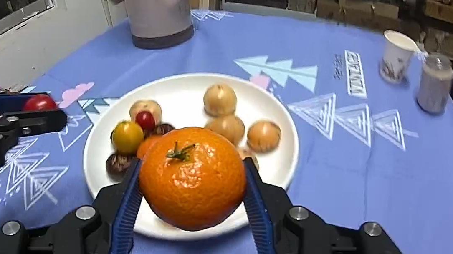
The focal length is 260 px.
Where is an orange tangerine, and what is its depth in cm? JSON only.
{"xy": [192, 178], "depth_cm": 9.0}
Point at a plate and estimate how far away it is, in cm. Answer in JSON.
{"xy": [283, 127], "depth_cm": 30.0}
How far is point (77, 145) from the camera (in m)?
0.354
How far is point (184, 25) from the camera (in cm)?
58.5
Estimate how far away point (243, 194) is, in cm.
9.8
